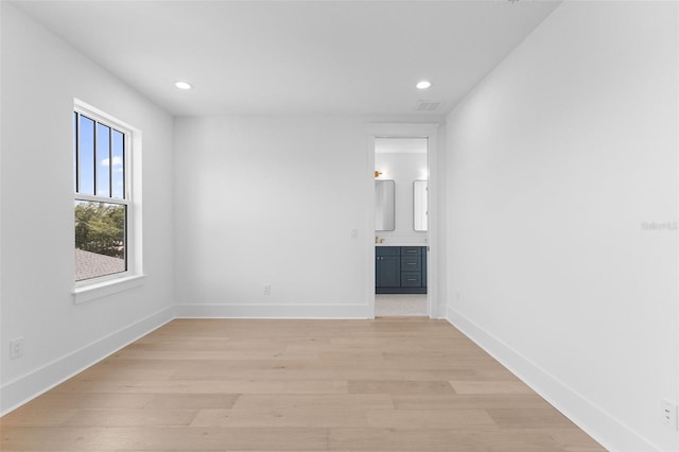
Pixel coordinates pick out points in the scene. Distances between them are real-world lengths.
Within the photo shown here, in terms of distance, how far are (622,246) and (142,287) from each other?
13.4 ft

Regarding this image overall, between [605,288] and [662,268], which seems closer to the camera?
[662,268]

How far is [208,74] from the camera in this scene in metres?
3.29

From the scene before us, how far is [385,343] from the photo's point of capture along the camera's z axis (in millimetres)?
3584

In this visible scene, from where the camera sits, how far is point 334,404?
91.4 inches

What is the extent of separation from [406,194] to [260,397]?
4.91 meters

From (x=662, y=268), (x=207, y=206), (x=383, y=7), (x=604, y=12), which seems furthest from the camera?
(x=207, y=206)

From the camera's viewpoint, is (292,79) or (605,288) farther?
(292,79)

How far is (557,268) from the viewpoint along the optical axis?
2.31 metres

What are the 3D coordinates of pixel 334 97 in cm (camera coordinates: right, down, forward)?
(-5, -137, 386)

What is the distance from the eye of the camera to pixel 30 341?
2412 millimetres

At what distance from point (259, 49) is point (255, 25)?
12.8 inches

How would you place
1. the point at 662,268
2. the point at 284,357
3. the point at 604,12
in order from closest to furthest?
the point at 662,268 → the point at 604,12 → the point at 284,357

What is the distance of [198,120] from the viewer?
4.55 metres

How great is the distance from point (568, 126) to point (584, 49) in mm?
429

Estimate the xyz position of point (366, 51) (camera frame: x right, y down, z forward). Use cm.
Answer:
(21, -137, 284)

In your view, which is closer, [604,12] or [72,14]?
[604,12]

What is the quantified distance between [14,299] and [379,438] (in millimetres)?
2403

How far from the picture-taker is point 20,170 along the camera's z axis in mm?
2338

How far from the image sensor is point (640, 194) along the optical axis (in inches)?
67.1

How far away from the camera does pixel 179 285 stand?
4.58 meters

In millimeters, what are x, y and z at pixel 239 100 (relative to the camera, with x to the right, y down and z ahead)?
(-1095, -1373, 3955)

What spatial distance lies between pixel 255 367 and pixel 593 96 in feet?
9.74
